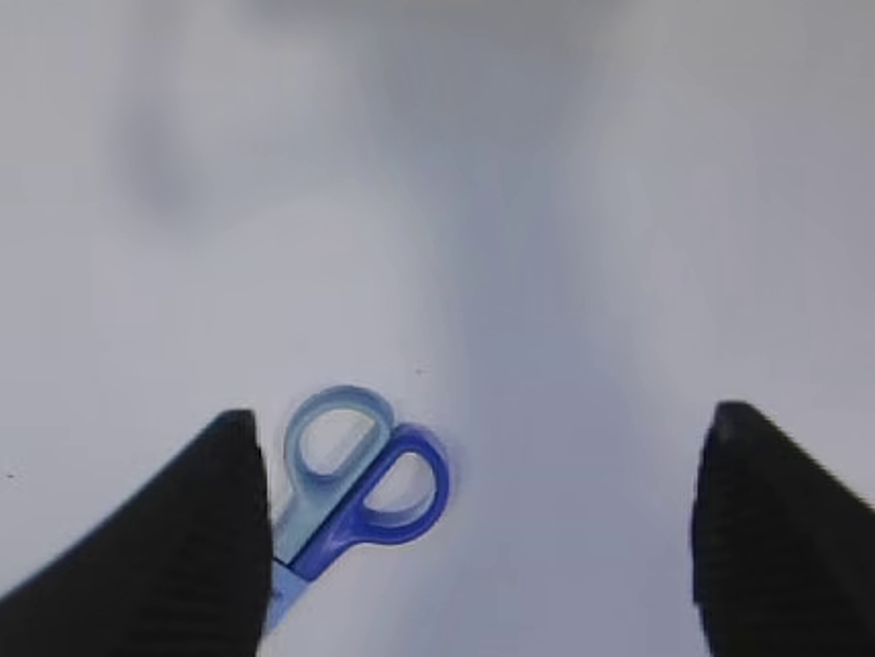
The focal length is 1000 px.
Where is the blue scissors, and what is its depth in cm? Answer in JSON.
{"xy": [351, 490], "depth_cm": 30.1}
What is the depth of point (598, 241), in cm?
30.5
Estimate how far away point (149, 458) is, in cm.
29.9
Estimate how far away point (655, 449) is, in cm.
31.8
